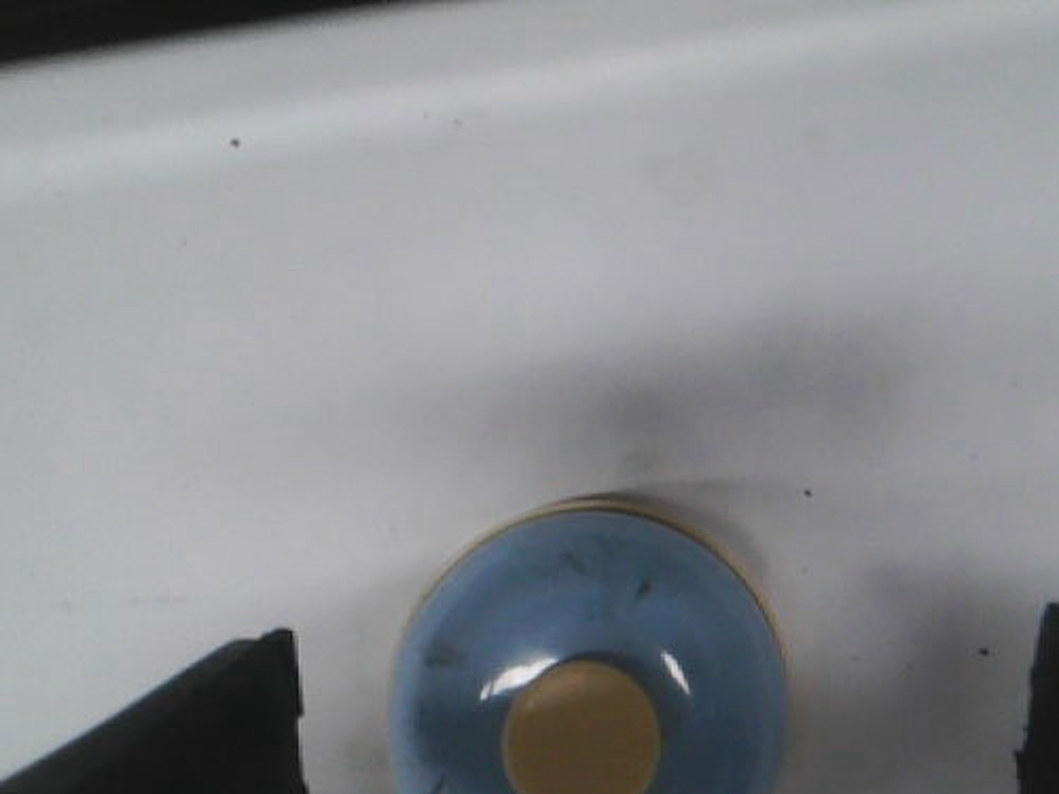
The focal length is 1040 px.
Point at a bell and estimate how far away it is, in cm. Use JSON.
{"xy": [591, 737], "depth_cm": 13.5}
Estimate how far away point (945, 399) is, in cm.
18.2
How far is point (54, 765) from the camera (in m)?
0.074
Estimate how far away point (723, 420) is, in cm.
18.0
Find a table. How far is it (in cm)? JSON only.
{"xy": [621, 278], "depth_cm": 18.1}
